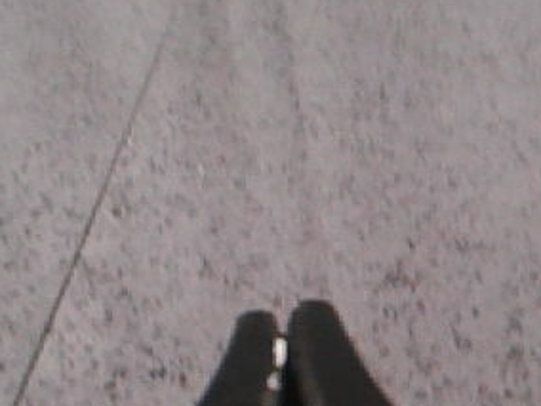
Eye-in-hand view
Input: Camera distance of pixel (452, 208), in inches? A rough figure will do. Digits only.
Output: 10
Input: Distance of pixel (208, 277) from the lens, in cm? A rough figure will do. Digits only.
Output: 24
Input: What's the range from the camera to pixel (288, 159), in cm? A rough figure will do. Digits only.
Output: 29
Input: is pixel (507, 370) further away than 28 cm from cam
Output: no
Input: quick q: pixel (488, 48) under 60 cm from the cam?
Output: yes
